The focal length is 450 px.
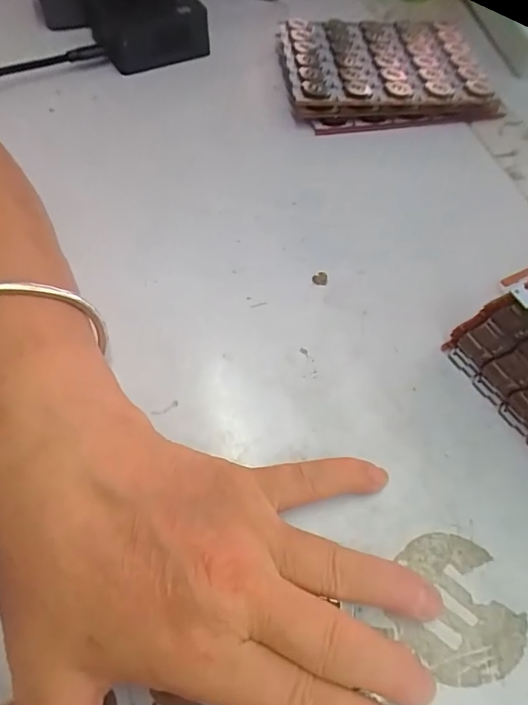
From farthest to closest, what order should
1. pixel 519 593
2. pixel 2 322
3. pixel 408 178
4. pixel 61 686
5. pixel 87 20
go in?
pixel 87 20 → pixel 408 178 → pixel 519 593 → pixel 2 322 → pixel 61 686

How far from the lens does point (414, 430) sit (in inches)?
8.47

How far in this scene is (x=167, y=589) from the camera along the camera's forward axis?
13.6 cm

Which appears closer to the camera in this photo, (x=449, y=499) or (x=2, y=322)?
(x=2, y=322)

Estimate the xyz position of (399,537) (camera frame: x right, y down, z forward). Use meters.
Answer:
(0.058, 0.079, 0.191)

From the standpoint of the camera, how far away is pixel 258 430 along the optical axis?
8.50 inches

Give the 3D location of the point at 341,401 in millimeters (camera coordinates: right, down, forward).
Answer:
(38, 24, 219)

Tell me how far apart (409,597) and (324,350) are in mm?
115

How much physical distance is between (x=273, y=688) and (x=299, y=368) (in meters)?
0.133

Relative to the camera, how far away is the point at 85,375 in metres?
0.166

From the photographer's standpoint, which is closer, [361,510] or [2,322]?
[2,322]

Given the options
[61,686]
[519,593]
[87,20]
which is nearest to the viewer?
[61,686]

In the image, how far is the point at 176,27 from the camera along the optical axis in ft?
1.102

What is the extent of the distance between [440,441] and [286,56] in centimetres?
29.9

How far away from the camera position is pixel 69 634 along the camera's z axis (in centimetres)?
13.1

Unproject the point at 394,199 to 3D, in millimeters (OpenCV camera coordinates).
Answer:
(85, -99, 291)

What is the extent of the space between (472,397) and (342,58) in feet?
0.890

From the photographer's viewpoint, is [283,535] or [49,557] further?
[283,535]

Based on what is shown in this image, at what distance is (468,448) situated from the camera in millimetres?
211

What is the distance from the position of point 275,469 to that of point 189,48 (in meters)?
0.334

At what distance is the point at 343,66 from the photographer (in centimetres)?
32.7

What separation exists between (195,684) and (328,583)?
54 mm

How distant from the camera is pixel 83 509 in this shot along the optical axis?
140 mm
